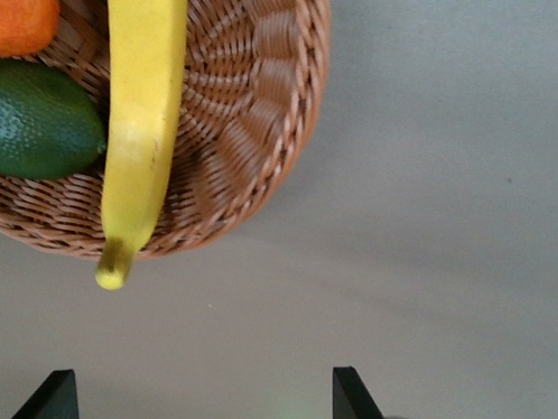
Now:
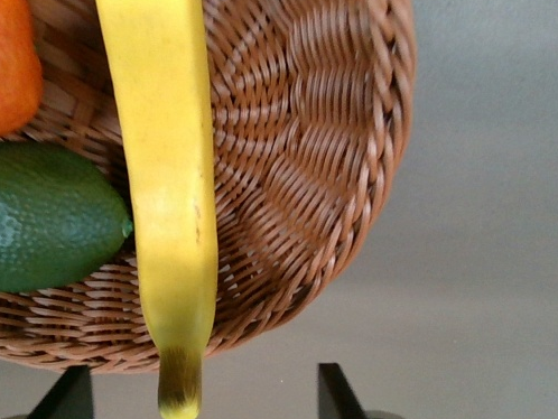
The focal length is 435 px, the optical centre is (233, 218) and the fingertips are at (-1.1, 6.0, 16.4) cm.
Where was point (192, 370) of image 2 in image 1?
[125, 255]
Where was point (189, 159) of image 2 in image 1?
[157, 104]
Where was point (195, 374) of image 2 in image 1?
[127, 258]
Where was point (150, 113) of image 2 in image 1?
[133, 62]
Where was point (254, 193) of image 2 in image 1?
[210, 143]
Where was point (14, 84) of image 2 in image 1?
[35, 20]
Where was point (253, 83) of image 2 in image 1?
[223, 57]
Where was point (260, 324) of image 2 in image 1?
[186, 241]
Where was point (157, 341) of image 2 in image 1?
[106, 232]
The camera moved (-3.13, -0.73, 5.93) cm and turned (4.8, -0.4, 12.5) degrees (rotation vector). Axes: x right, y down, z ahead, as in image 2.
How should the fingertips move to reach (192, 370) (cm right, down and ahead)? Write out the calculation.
In image 1: (125, 255)
Lens distortion: small
Without the rotation = (125, 255) rotated by (-4.8, 0.4, -12.5) degrees = (141, 314)
Disparity in y = 314 - 370 = -56 px
Pixels from centre = 314 - 218 = 96 px
Depth = (focal length × move down - pixels from centre × move ahead) / disparity = (435 × (-0.73) - 96 × 5.93) / (-56) = (-317.55 - 569.28) / (-56) = -886.83 / (-56) = 15.8 cm
Right of the camera = (x - centre x) × depth / focal length = (192 - 233) × 15.8 / 435 = -1.5 cm
Down from the camera = (y - centre y) × depth / focal length = (370 - 218) × 15.8 / 435 = 5.5 cm
Offset = (right, down, depth) - fingertips = (-1.5, 5.5, 15.8) - (-1.1, 6.0, 16.4) = (-0.4, -0.5, -0.6) cm
Would the fingertips close on that exact spot? yes
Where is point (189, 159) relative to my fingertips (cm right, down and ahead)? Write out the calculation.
In image 1: (157, 104)
Lens distortion: small
Without the rotation = (157, 104) rotated by (-4.8, 0.4, -12.5) degrees = (143, 160)
Disparity in x = 143 - 189 = -46 px
Pixels from centre = 143 - 233 = -90 px
Depth = (focal length × move right - pixels from centre × move ahead) / disparity = (435 × (-3.13) - (-90) × 5.93) / (-46) = (-1361.55 - (-533.7)) / (-46) = -827.85 / (-46) = 18.0 cm
Right of the camera = (x - centre x) × depth / focal length = (189 - 233) × 18.0 / 435 = -1.8 cm
Down from the camera = (y - centre y) × depth / focal length = (159 - 218) × 18.0 / 435 = -2.4 cm
Offset = (right, down, depth) - fingertips = (-1.8, -2.4, 18.0) - (-1.1, 6.0, 16.4) = (-0.7, -8.4, 1.6) cm
Would the fingertips close on that exact spot? no
